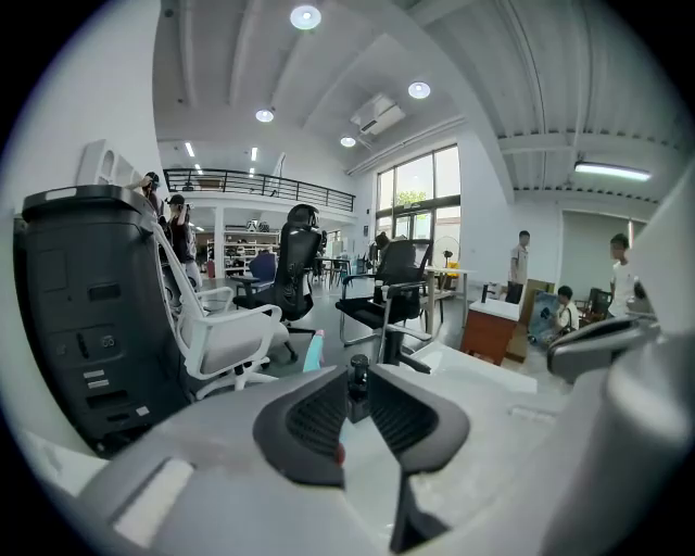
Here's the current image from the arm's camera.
Operator: What's the difference between how far the spot at pixel x=433, y=147 is and how far the spot at pixel x=468, y=150 is from the camera?
[A] 38 cm
[B] 74 cm
Robot: B
Operator: distance from camera to the spot at pixel x=367, y=142?
[A] 450 cm
[B] 209 cm
Robot: A
Operator: Estimate depth: the spot at pixel x=251, y=151.
[A] 109 cm
[B] 209 cm
[C] 766 cm
[D] 400 cm
Robot: D
Operator: What's the depth to the spot at pixel x=277, y=159?
[A] 646 cm
[B] 455 cm
Robot: B
Operator: What's the camera's distance to the spot at pixel x=465, y=316?
[A] 320 cm
[B] 182 cm
Robot: B
